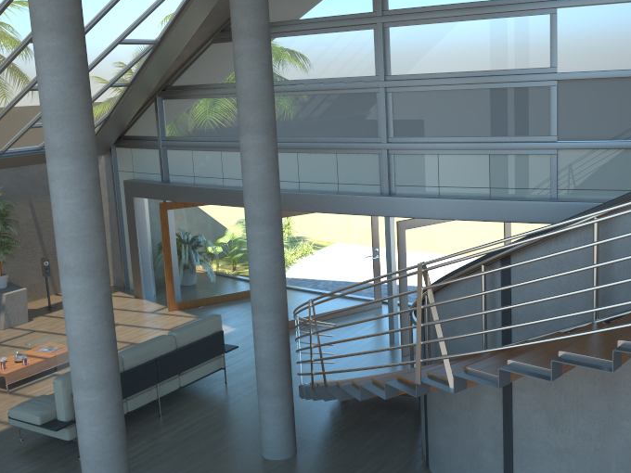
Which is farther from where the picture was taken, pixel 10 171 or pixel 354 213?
pixel 10 171

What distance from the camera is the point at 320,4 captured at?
12.1 metres

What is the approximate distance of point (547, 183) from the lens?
10740mm

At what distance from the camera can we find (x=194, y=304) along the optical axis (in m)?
15.1

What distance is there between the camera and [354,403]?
33.4ft

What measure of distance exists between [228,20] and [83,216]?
759 centimetres

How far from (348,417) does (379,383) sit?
3.94 m

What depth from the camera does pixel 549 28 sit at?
10.4m

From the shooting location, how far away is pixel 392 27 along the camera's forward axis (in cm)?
1150

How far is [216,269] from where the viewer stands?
1519 centimetres

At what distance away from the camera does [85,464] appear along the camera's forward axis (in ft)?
22.2

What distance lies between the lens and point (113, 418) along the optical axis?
22.1 ft

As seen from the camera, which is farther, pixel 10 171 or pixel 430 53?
pixel 10 171

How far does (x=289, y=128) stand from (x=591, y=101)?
4681 mm

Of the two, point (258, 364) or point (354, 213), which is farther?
point (354, 213)

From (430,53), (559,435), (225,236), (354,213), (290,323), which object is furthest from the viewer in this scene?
(225,236)

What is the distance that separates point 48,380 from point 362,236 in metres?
5.46

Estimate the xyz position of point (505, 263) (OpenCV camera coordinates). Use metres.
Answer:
(1.47, 0.21, 6.32)

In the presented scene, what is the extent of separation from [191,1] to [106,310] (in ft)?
21.3

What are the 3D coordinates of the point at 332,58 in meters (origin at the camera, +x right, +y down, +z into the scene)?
(0.26, -2.63, 12.16)

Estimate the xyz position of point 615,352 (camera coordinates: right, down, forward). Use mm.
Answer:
(1568, 608, 4245)

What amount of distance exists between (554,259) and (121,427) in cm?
371

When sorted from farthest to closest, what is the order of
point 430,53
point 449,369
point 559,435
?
point 430,53
point 559,435
point 449,369
